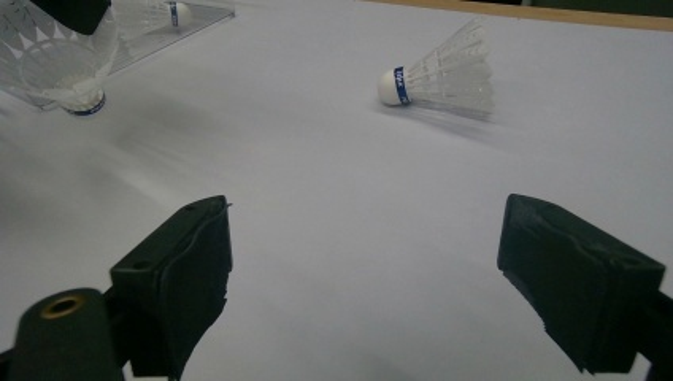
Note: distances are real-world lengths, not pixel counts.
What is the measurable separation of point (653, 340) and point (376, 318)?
0.315 ft

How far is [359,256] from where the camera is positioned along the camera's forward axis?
0.169 meters

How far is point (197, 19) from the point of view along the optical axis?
0.427m

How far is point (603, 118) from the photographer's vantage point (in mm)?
229

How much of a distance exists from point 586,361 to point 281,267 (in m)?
0.125

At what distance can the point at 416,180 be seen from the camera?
0.664 feet

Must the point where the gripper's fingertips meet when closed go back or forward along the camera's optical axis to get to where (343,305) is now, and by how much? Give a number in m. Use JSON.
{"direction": "forward", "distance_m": 0.040}

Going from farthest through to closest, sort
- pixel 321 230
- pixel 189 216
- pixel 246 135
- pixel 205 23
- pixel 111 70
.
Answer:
pixel 205 23 > pixel 111 70 > pixel 246 135 > pixel 321 230 > pixel 189 216

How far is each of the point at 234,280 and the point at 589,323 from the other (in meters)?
0.140

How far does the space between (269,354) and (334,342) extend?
2.7cm

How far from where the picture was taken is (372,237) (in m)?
0.177

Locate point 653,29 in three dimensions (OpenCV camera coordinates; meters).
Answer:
(0.294, -0.150, 0.318)

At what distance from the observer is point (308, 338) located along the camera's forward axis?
0.143 metres

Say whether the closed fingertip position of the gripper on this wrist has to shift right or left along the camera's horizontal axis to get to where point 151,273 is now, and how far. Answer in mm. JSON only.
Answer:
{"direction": "left", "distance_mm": 41}

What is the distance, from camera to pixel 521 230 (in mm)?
89

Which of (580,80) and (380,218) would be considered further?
(580,80)

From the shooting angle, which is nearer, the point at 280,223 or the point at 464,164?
the point at 280,223

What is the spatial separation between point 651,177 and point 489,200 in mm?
93

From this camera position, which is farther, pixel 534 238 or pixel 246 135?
pixel 246 135

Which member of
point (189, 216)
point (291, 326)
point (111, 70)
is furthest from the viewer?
point (111, 70)

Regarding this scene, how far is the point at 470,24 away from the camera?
0.224 meters

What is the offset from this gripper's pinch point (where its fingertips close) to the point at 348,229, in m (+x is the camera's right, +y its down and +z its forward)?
(-0.002, 0.012, 0.069)

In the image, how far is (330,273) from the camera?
164mm

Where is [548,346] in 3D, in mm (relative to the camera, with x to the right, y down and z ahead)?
(83, 61, 133)

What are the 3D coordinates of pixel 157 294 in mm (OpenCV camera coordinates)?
(-31, 18, 61)

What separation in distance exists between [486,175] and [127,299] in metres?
0.190

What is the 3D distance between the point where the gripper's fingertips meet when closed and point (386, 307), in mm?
58
